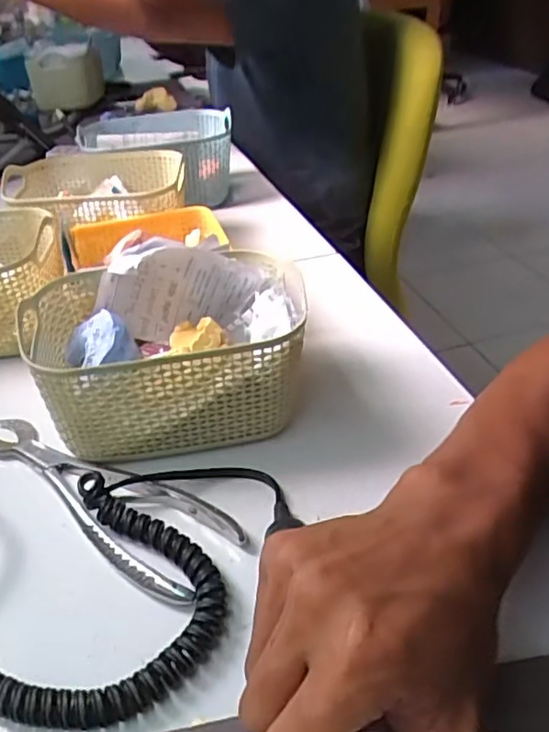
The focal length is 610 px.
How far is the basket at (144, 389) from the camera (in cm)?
39.8
